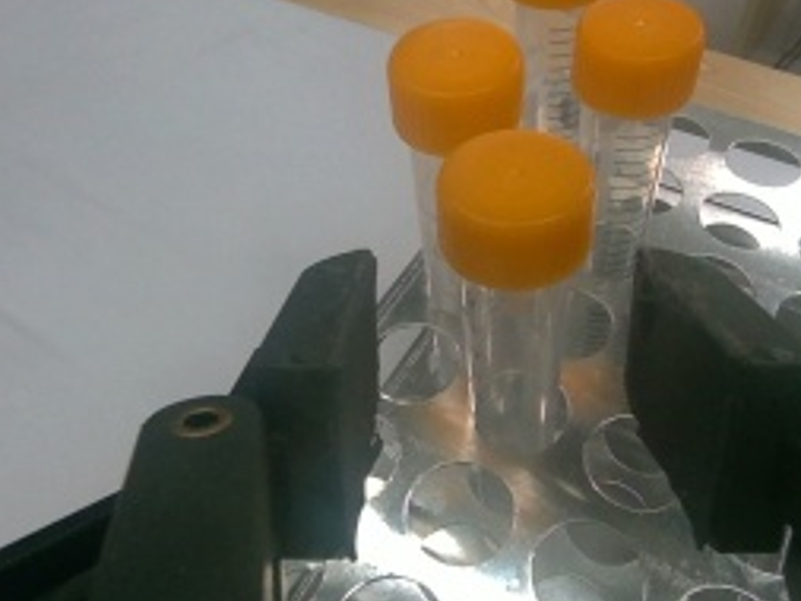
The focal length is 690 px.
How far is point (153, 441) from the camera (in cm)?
6.9
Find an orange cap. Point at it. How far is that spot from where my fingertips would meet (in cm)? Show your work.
Where the fingertips would meet: pixel (509, 353), depth ≈ 11.2 cm
Orange cap: pixel (514, 178), depth ≈ 8.7 cm
Forward = object depth - fingertip depth = 8.7 - 11.2 = -2.5 cm
Right of the fingertips ≈ -0.1 cm
Down from the fingertips ≈ -2.3 cm
Straight-line distance = √(forward² + right² + down²) = √((-2.5)² + (-0.1)² + (-2.3)²) = 3.4 cm
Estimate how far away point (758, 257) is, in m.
0.154
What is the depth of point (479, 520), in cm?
11.7
